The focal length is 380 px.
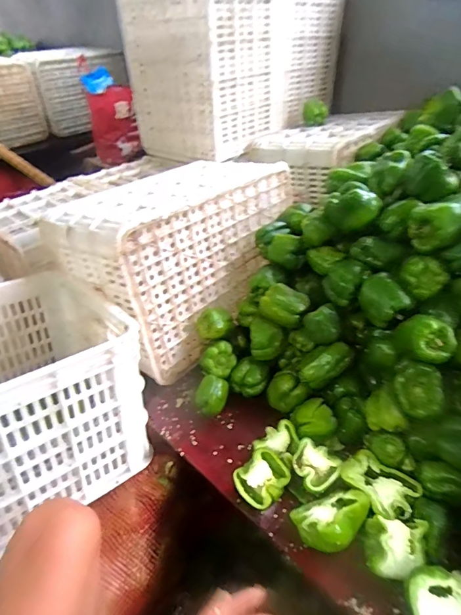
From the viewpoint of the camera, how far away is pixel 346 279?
26.57 inches

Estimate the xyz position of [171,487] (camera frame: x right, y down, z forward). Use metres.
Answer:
(-0.105, 0.317, 0.676)

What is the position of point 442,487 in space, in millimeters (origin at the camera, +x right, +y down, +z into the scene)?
(311, 264, 563)

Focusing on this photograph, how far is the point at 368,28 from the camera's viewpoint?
115.4 cm

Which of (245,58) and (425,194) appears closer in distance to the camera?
(425,194)

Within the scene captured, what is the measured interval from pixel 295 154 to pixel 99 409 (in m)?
0.817

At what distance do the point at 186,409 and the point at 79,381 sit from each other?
256 millimetres

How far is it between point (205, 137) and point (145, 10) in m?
0.354

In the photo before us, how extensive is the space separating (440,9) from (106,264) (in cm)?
114.8

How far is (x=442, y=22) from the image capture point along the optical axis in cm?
107.0

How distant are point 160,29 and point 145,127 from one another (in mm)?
339

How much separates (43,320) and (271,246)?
1.718 ft

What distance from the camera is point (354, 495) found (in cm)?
57.1

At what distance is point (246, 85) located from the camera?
41.36 inches

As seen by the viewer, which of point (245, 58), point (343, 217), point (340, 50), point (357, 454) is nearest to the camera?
point (357, 454)

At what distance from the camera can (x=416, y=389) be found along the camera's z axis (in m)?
0.591

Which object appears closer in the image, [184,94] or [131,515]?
[131,515]

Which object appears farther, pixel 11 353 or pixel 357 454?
pixel 11 353

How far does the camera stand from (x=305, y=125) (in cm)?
122.2

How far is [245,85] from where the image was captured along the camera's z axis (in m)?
1.049

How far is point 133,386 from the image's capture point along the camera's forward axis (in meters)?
0.608

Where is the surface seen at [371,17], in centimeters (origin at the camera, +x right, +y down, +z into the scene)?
(41.4, -85.3, 113.0)

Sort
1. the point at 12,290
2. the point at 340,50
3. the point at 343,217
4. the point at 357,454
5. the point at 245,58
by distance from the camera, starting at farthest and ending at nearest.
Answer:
1. the point at 340,50
2. the point at 245,58
3. the point at 12,290
4. the point at 343,217
5. the point at 357,454
